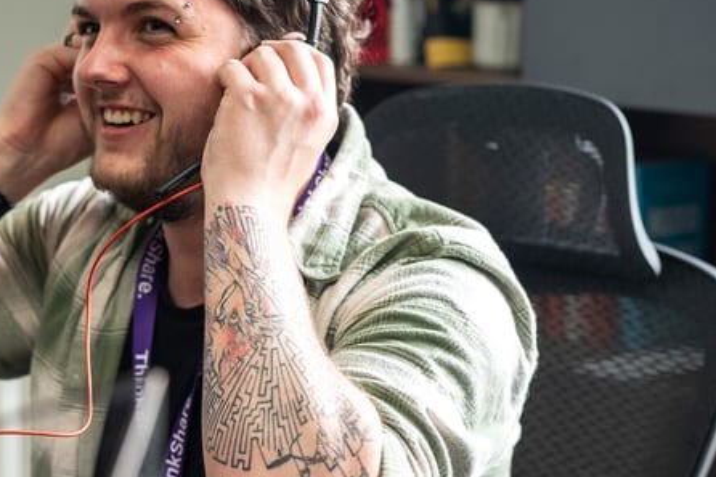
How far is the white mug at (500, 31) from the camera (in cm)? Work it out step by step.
Opposite edges: (497, 0), (497, 70)
True size ~ 10.8 cm
Size in pixels = 70 - 0 = 70 px
Focal length ~ 1550 px
Depth = focal length * true size / size in pixels = 1550 * 10.8 / 70 = 239.1 cm
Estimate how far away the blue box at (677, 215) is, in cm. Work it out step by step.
Opposite edges: (674, 159), (675, 249)
True size ~ 13.7 cm
Size in pixels = sqrt((675 - 674)**2 + (249 - 159)**2) = 90 px
Depth = focal length * true size / size in pixels = 1550 * 13.7 / 90 = 235.9 cm
